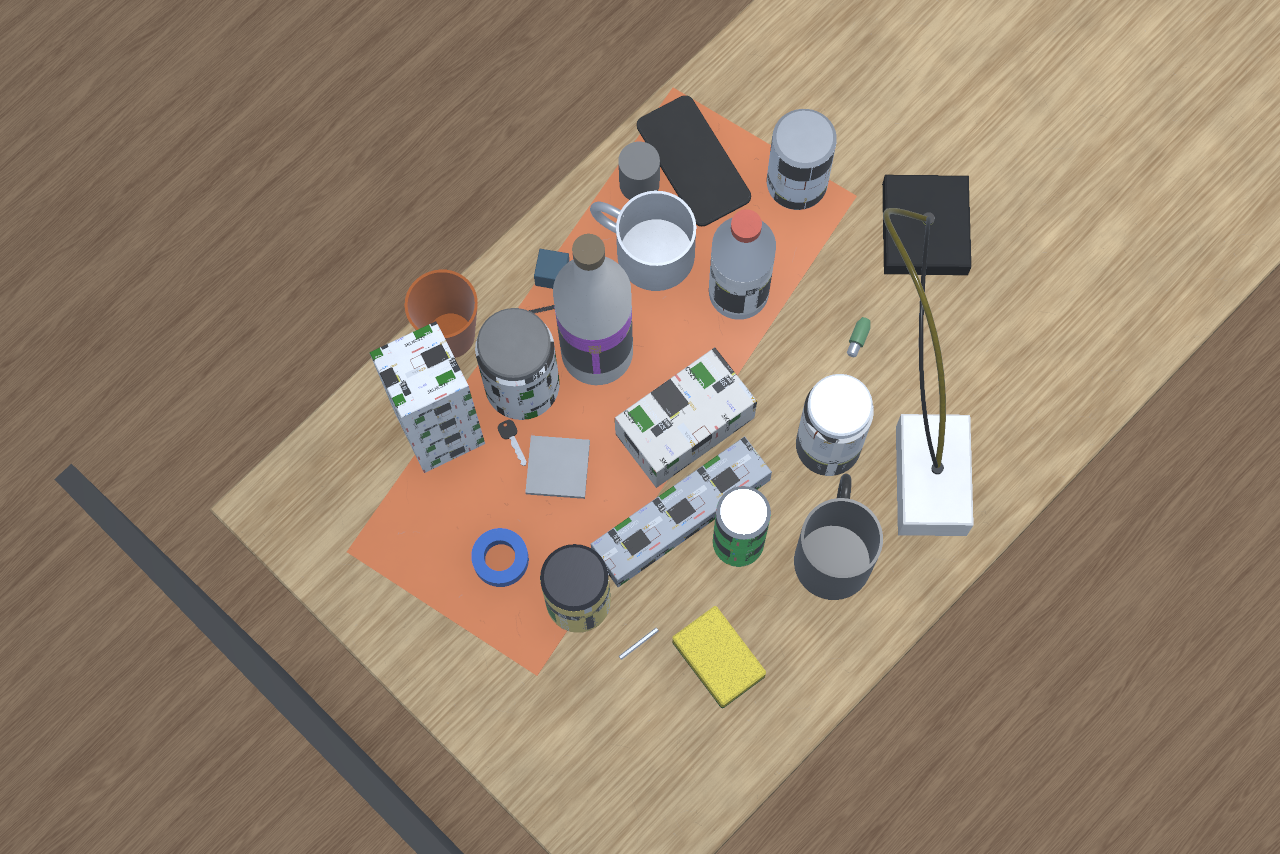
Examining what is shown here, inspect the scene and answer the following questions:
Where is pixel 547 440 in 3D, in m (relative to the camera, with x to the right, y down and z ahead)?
(-0.096, 0.014, 2.175)

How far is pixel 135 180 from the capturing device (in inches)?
121.92

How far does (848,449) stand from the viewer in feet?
6.80

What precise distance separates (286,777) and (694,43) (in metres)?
1.23

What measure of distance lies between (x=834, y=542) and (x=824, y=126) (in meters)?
0.43

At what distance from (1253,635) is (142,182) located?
1.72 meters

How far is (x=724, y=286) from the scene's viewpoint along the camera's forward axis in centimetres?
213.6

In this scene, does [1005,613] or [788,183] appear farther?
[1005,613]

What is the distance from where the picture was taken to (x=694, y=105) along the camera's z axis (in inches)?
89.69

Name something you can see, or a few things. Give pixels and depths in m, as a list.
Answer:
- box [678,512]: 2.123 m

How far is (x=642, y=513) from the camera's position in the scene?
2123 mm

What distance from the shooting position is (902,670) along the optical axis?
288.9 cm

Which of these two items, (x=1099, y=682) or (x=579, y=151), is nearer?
(x=1099, y=682)

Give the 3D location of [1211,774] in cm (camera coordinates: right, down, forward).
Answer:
(77.6, 47.2, 284.7)

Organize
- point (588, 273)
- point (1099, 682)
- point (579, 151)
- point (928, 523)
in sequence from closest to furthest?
point (588, 273)
point (928, 523)
point (1099, 682)
point (579, 151)

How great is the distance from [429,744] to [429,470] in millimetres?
796

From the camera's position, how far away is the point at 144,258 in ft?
10.05

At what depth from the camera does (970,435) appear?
2130 millimetres
